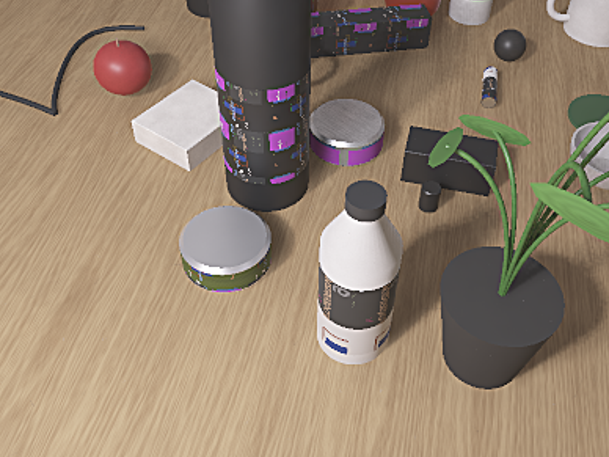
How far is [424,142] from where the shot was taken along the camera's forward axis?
0.733m

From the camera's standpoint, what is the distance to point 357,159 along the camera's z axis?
2.495ft

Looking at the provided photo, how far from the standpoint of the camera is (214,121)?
0.773 m

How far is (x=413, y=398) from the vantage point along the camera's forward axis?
0.585 metres

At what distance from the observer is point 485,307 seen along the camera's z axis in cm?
53.8

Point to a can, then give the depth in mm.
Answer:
(346, 132), 757 mm

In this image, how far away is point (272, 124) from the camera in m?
0.640

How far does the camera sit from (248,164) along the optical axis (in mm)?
679
